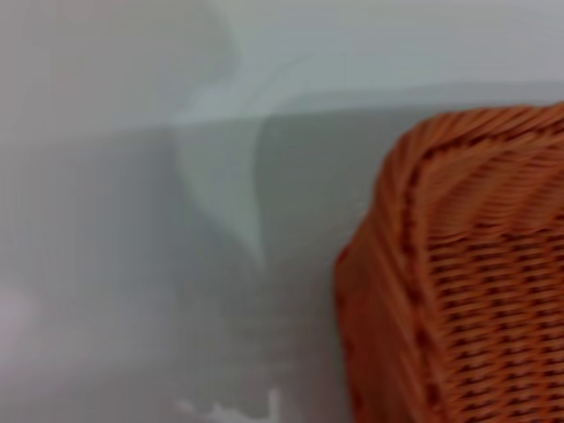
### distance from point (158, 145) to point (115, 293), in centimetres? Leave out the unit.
7.2

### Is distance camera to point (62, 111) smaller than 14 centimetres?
No.

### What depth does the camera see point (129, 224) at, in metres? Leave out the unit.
0.246

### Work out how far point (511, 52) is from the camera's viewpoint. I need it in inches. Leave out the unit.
12.7

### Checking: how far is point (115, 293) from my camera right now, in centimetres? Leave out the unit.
23.9

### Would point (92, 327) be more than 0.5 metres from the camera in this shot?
No.

